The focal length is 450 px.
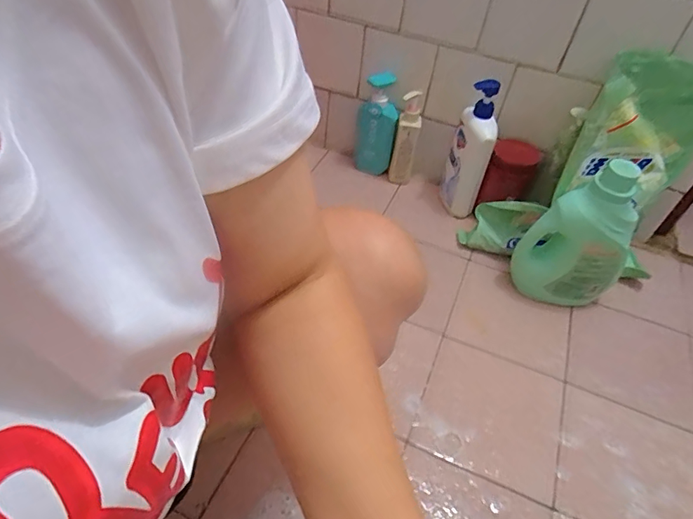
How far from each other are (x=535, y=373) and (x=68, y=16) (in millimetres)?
703

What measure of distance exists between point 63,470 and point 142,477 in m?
0.039

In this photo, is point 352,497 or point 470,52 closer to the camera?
point 352,497

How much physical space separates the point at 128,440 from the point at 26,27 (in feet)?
0.495

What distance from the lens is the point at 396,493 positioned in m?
0.253

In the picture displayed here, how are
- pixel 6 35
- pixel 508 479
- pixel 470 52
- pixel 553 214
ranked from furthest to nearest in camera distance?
pixel 470 52, pixel 553 214, pixel 508 479, pixel 6 35

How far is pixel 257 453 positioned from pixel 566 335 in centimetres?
51.8

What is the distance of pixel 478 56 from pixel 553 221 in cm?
31.7

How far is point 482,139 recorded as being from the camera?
31.21 inches

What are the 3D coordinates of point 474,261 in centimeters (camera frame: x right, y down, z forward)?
(24.1, 0.3, 84.5)

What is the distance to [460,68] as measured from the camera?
80.6 centimetres

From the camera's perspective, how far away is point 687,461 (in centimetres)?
60.6

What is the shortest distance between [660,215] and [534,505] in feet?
1.948

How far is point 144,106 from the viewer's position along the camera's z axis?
0.169 m

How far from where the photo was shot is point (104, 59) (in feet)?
0.511

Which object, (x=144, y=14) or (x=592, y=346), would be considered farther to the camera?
(x=592, y=346)

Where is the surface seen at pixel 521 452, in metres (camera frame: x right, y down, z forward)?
(0.234, 0.258, 0.599)

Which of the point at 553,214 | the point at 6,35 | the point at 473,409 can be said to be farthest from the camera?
the point at 553,214

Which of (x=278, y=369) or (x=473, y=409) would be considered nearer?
(x=278, y=369)

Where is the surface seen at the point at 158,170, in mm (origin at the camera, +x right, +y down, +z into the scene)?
(-76, -36, 180)

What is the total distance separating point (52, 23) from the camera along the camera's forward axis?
0.144m

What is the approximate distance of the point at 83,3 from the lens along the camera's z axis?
0.484 feet

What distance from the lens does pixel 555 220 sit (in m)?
0.702
